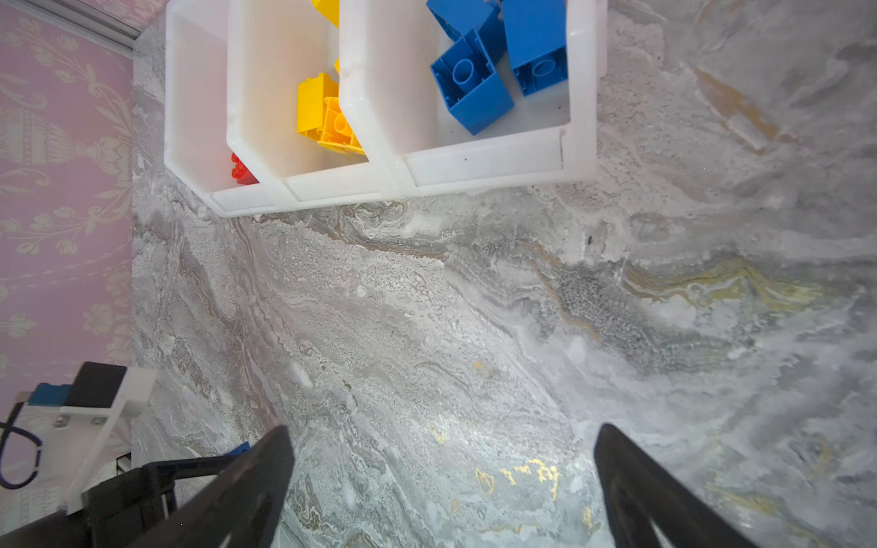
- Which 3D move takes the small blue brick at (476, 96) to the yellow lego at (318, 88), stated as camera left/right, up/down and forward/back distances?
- 11.9 cm left, 4.5 cm up and 7.4 cm forward
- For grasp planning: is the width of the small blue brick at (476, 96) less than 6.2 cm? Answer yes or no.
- yes
